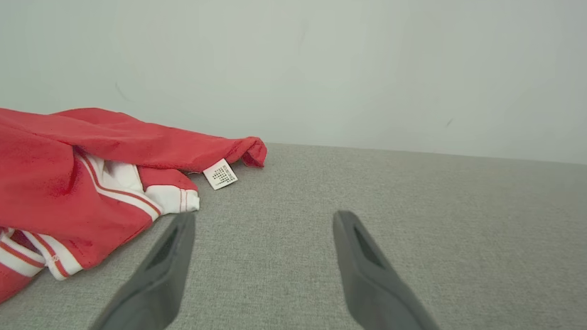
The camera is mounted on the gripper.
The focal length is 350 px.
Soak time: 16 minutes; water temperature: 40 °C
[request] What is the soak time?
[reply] The soak time is 16 minutes.
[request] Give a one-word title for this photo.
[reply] Laundry
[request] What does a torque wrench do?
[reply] It tightens a fastener to a set torque.
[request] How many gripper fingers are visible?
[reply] Two fingers
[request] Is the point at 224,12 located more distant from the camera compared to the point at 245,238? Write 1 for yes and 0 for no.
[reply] 1
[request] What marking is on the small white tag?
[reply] A black-and-white printed code pattern
